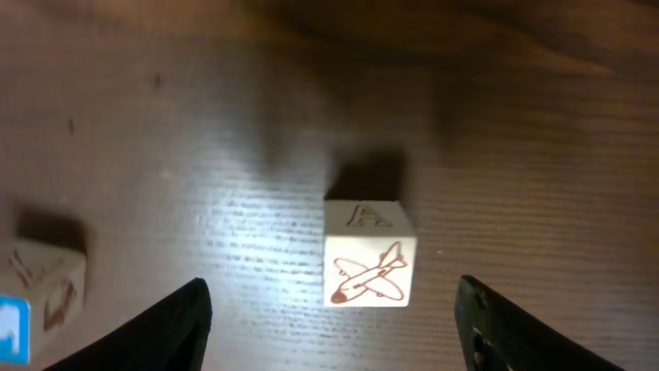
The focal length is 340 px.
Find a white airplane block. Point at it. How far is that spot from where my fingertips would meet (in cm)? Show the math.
Where the fingertips would meet: pixel (325, 307), depth ≈ 9.5 cm
White airplane block: pixel (368, 262), depth ≈ 11.1 cm
Ahead = object depth − fingertip depth = 11.1 − 9.5 = 1.6 cm
Right of the fingertips ≈ 1.4 cm
Down from the fingertips ≈ -0.9 cm
Straight-line distance = √(ahead² + right² + down²) = √(1.6² + 1.4² + (-0.9)²) = 2.3 cm
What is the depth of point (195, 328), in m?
0.085
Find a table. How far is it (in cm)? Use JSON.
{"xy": [535, 123], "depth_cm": 12.7}
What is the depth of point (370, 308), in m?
0.155
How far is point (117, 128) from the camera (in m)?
0.125
